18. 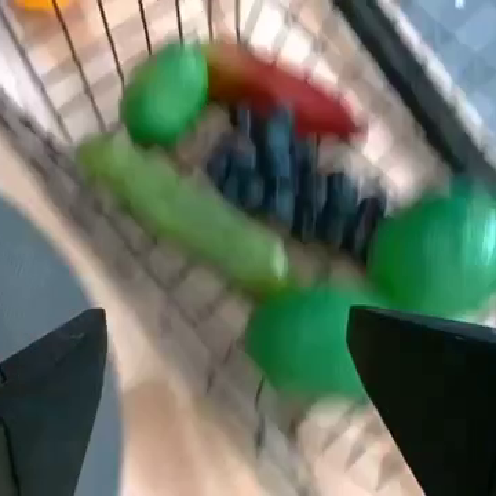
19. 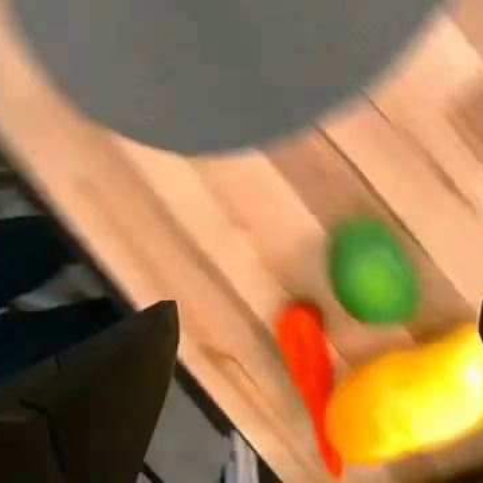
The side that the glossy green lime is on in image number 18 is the left.
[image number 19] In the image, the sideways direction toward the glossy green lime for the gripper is right.
